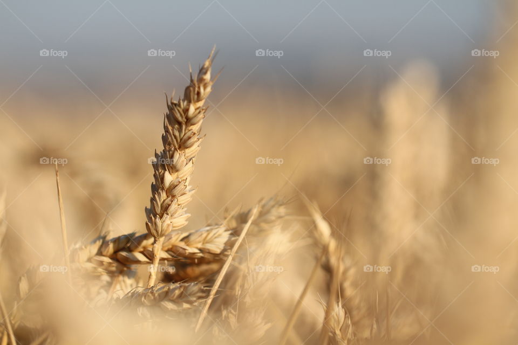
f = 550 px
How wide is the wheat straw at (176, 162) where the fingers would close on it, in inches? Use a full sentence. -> A gripper closing on the wheat straw at (176, 162) needs an opening of about 0.7 inches.
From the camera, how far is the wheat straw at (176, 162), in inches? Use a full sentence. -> The distance from the camera to the wheat straw at (176, 162) comes out to 10.2 inches.
